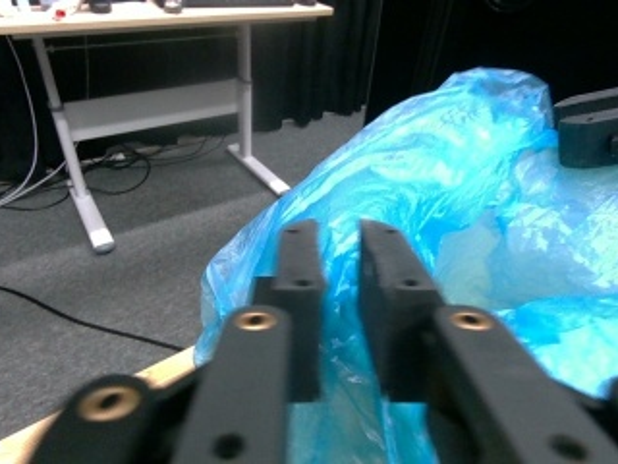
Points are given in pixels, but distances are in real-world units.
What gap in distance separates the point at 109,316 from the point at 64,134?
2.314 feet

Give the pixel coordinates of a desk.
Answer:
(157, 14)

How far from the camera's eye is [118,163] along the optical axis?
6.207 ft

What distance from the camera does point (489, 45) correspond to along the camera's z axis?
1.230 meters

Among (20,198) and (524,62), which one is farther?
(20,198)

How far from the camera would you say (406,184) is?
0.169 meters

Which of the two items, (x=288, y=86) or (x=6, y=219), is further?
(x=288, y=86)

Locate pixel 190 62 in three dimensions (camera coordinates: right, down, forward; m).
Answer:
(-0.512, -0.726, 1.782)

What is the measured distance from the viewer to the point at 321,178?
0.583 ft

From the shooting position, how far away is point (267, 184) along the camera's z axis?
6.008ft

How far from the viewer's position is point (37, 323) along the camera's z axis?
1.172m

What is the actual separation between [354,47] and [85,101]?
1.490m

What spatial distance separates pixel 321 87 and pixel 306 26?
0.378m

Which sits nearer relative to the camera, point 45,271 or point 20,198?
point 45,271

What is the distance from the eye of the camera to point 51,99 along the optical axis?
1.382 m

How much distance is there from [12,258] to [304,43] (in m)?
1.607

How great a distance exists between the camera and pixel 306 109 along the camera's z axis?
2.363m

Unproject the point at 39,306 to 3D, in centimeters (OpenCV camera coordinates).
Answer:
(-80.6, 22.3, 122.1)
